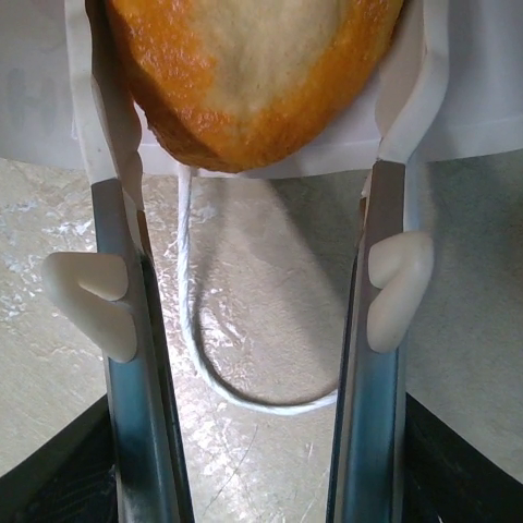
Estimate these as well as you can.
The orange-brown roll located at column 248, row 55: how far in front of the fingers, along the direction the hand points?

1.6 in.

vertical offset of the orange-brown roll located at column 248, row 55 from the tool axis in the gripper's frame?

2.7 in up.

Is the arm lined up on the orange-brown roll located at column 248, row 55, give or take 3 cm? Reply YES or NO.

NO.

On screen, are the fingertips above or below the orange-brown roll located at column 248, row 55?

Below.

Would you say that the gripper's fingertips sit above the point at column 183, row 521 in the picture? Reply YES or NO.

YES.

